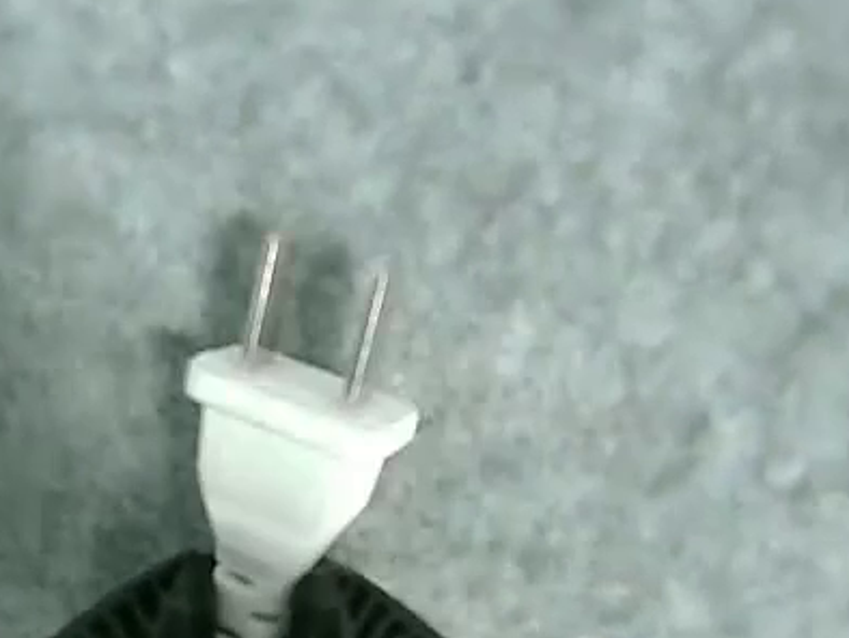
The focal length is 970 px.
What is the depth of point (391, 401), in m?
0.106
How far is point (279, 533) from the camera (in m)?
0.105
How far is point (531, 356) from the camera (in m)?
0.106
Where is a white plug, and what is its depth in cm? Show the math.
Position in the image: (298, 440)
Endpoints: (201, 421), (361, 511)
Apparent span = sqrt((361 - 201)^2 + (511 - 421)^2) = 184 px
Actual span: about 1.9 cm
Depth = focal length * actual span / apparent span = 970 * 1.9 / 184 = 10.0 cm
